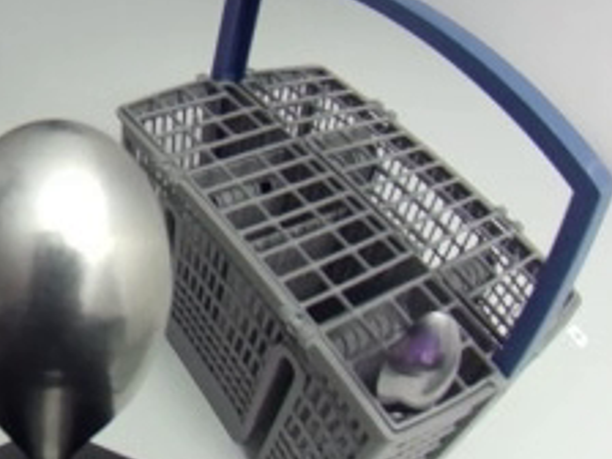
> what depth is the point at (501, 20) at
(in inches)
29.1 in.
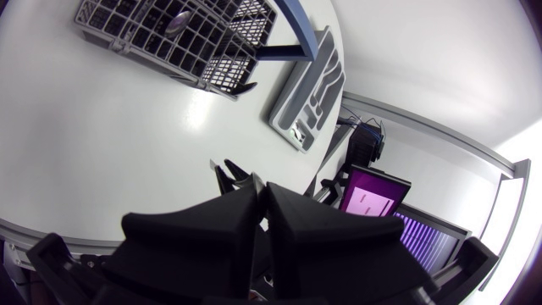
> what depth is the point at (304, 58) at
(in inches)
7.5 in.
